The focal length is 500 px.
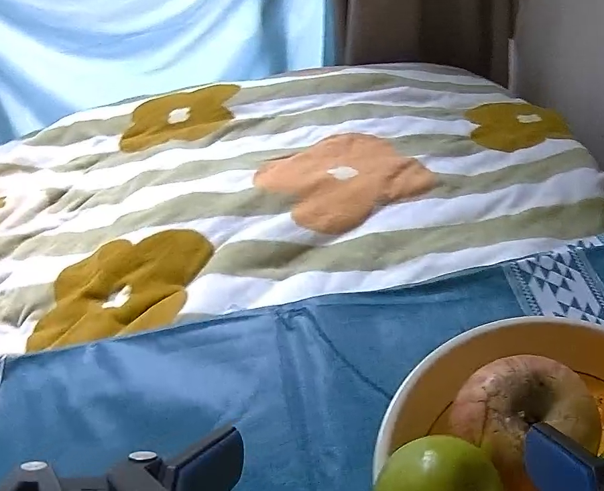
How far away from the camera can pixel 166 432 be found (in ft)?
0.92

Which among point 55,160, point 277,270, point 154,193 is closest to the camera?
point 277,270

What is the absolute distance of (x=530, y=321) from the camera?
270mm

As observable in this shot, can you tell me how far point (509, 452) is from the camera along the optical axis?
182mm

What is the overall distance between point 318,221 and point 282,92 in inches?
18.89

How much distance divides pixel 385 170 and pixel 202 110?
484 millimetres

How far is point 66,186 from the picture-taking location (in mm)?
954

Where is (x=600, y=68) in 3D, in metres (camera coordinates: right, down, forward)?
(0.658, -0.436, 0.954)

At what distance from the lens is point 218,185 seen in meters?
0.85

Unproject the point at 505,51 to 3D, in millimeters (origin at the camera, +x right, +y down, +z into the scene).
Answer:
(567, -592, 1310)

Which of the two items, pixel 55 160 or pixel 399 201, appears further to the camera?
pixel 55 160

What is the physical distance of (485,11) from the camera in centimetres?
128.3

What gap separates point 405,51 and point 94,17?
931 millimetres

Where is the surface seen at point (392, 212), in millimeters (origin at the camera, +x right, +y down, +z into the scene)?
(138, -51, 763)

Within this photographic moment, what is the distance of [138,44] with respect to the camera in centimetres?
138.5

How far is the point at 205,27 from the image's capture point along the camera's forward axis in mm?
1404

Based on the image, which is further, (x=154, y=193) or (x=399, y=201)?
(x=154, y=193)

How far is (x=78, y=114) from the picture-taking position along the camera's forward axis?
1190 mm

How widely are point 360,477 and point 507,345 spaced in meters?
0.12

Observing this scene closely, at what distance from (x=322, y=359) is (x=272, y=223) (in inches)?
18.17

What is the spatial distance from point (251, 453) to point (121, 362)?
122 millimetres

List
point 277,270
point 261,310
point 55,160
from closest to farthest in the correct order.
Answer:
1. point 261,310
2. point 277,270
3. point 55,160

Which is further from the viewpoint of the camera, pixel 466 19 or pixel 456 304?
pixel 466 19
